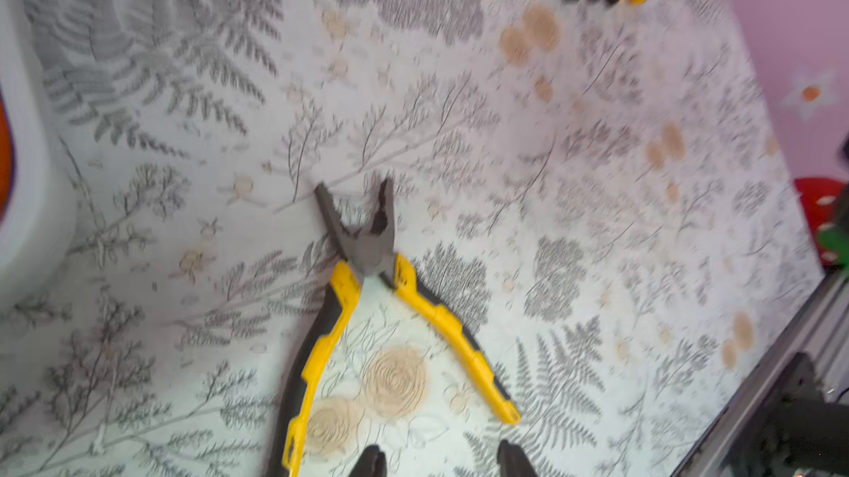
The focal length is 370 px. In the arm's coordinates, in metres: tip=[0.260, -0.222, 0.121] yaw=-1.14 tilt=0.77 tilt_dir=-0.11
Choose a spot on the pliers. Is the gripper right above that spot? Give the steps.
Pliers: at (368, 253)
Where the gripper would land: (363, 388)
Error right in the picture ≈ -0.001 m
Error up in the picture ≈ 0.062 m
Picture right, in the arm's axes = (cos(yaw), sin(yaw)) = (cos(-1.14), sin(-1.14)) = (0.418, -0.909)
Picture up, in the arm's axes = (-sin(yaw), cos(yaw)) = (0.909, 0.418)
Move = error right × picture right + error up × picture up = -0.001 × (0.418, -0.909) + 0.062 × (0.909, 0.418) = (0.056, 0.027) m
New position = tip + move = (0.260, -0.222) + (0.056, 0.027) = (0.316, -0.195) m
Length of the move = √(0.056² + 0.027²) = 0.062 m
Lined up (within 0.02 m)? 0.062 ≥ 0.02, so no
